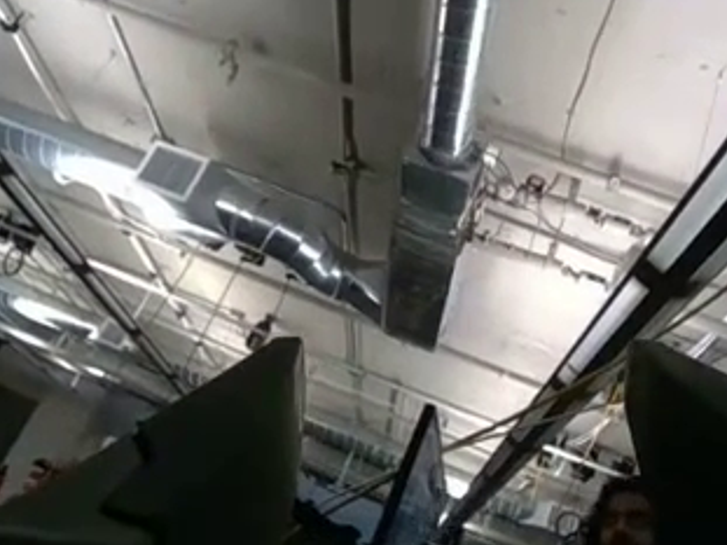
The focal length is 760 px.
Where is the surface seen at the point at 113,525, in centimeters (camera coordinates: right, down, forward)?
(-1.9, 1.9, 5.9)

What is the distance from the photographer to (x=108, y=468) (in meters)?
0.069

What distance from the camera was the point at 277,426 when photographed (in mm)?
88

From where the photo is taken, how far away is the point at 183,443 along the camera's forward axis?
0.241 feet

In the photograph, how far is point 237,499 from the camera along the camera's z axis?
76mm

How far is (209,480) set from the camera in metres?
0.068

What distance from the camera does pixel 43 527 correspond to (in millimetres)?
56

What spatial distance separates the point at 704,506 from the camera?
8.3 cm

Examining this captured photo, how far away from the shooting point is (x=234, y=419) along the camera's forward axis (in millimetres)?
80

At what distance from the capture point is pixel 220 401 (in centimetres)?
8.4
